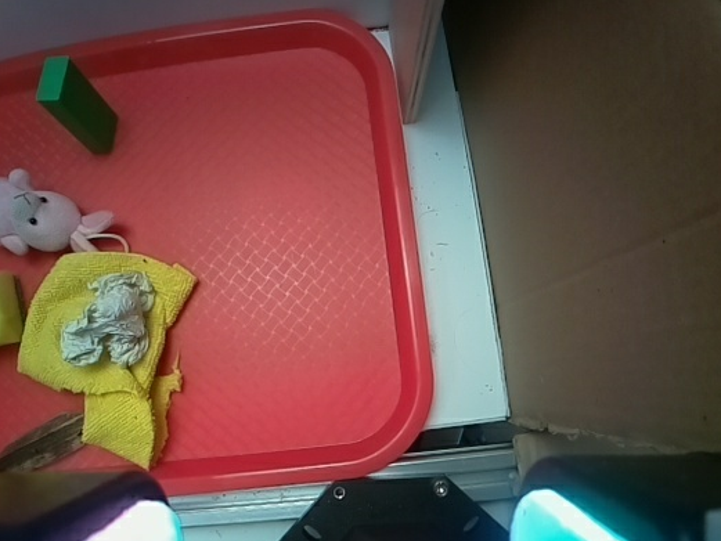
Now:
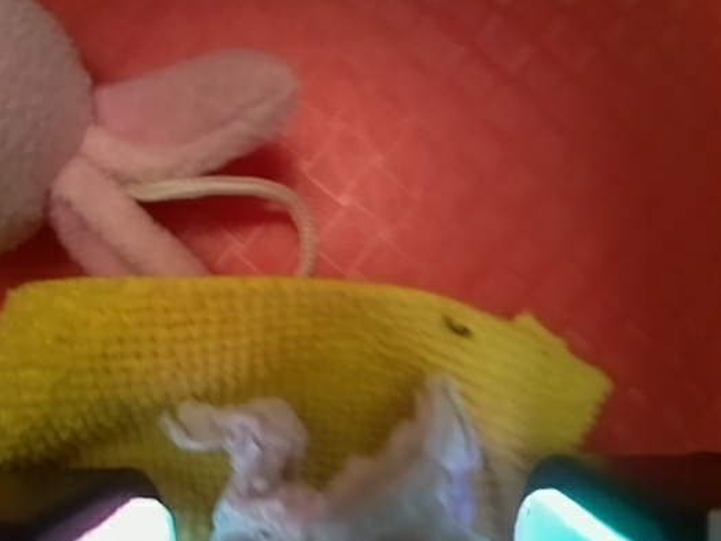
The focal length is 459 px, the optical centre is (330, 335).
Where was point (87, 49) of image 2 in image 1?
[82, 206]
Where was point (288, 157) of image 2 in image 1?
[126, 230]
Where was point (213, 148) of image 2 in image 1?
[100, 228]
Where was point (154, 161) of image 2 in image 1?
[90, 230]
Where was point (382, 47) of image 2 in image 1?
[149, 203]
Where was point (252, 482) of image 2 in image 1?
[105, 298]
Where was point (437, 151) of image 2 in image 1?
[161, 227]
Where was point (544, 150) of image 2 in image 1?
[189, 225]
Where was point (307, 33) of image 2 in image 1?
[132, 201]
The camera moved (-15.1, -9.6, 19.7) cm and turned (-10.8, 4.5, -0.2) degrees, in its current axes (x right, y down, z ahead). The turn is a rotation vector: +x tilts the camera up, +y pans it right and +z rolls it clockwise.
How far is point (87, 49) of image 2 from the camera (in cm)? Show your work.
Match in image 1: (82, 206)
Lens distortion: too large to triangulate
Depth ≈ 6.8 cm
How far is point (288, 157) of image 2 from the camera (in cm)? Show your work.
Match in image 1: (126, 230)
Lens distortion: small
Without the rotation = (126, 230) rotated by (10.8, -4.5, 0.2) degrees = (66, 126)
Parallax in x = 66 − 288 = -222 px
Pixels from centre = 66 − 330 = -264 px
Depth = (focal length × move right − pixels from centre × move ahead) ÷ parallax = (459 × (-15.1) − (-264) × 19.7) ÷ (-222) = (-6930.9 − (-5200.8)) ÷ (-222) = -1730.1 ÷ (-222) = 7.8 cm
